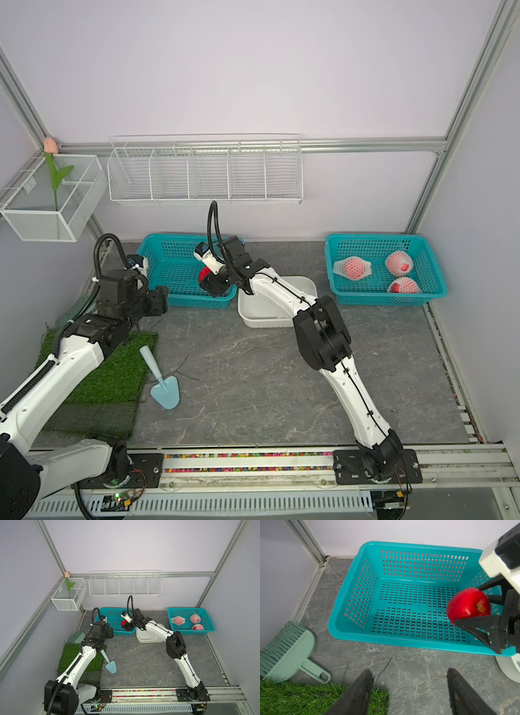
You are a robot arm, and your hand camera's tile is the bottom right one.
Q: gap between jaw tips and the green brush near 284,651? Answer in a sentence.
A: From the end effector fingertips to the green brush near 284,651 it is 35.6 centimetres.
